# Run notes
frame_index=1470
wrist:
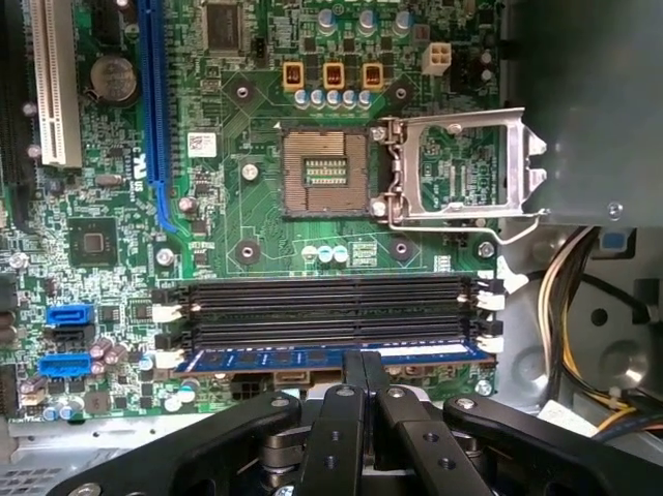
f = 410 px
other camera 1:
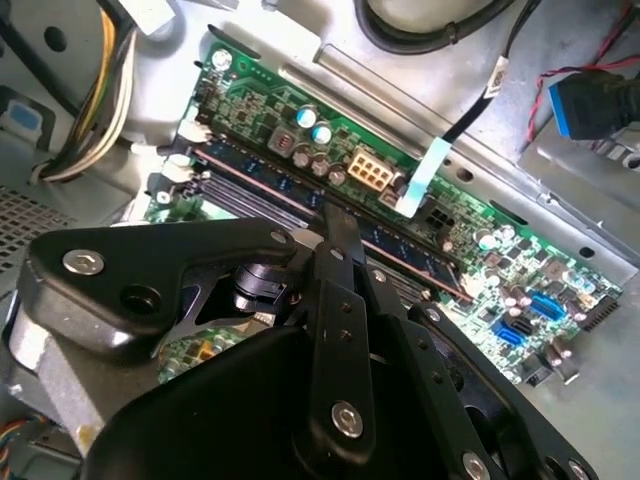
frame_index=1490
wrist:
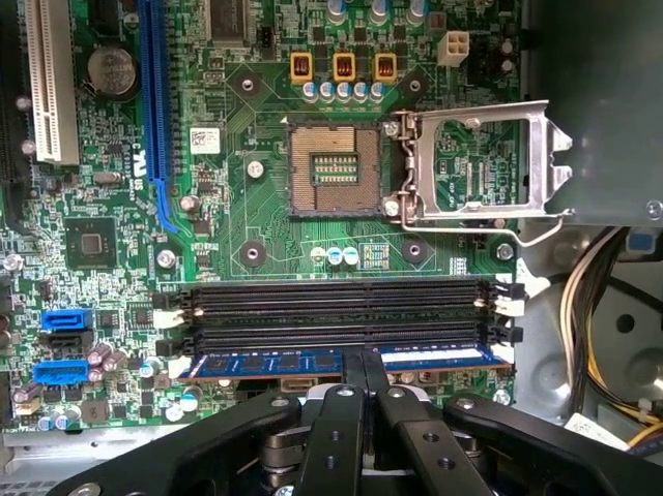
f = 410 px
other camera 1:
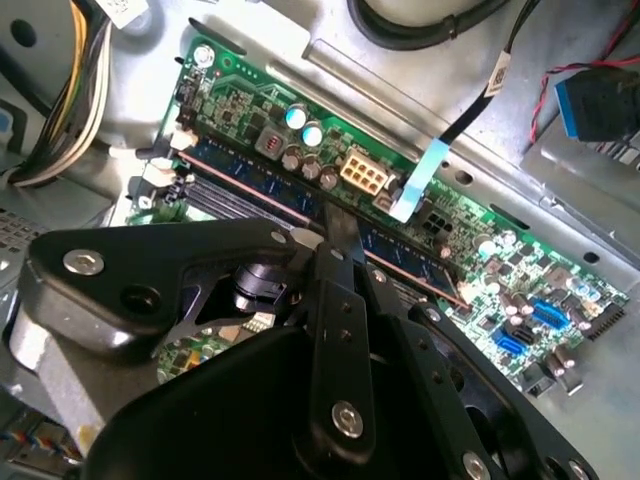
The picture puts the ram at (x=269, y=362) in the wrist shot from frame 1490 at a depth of 7.0 inches.
